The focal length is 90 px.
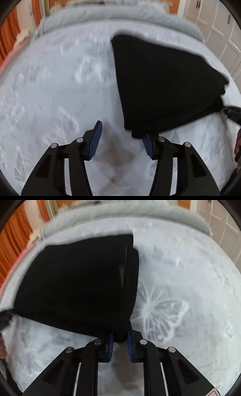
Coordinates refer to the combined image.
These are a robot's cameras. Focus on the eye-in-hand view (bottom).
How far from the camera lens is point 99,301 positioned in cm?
13.5

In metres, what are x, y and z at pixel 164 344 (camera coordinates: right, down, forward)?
(0.058, 0.058, 0.105)

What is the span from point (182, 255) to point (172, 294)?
146mm

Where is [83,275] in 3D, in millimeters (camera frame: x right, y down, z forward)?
(-66, -46, 150)

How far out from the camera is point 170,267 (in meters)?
0.170

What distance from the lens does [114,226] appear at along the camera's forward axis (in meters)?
0.339

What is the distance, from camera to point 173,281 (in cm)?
15.3

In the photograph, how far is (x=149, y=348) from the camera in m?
0.071

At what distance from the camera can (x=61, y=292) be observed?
14.4 centimetres

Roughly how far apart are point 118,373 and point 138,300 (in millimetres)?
109

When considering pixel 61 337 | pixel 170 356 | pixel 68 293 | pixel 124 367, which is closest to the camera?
pixel 170 356

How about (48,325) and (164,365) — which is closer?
(164,365)

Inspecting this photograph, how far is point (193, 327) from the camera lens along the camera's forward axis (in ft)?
0.357

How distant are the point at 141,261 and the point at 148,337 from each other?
0.151 metres

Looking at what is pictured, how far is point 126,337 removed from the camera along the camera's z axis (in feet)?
0.372

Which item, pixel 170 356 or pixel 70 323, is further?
pixel 70 323

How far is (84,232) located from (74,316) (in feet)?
1.457

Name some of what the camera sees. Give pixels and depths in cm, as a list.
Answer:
- pants [78, 284]: 14.6 cm
- grey butterfly cover [181, 290]: 14.1 cm
